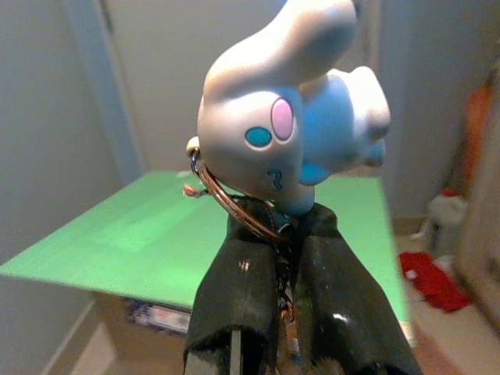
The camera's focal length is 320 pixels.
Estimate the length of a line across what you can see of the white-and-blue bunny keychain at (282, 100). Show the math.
Physical size ≈ 4.1 cm
Opposite edges: (243, 40), (330, 174)
Size in the image = sqrt((330 - 243)^2 + (174 - 40)^2) = 160 px
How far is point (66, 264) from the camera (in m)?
0.526
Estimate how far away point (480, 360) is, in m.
0.834
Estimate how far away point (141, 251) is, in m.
0.537
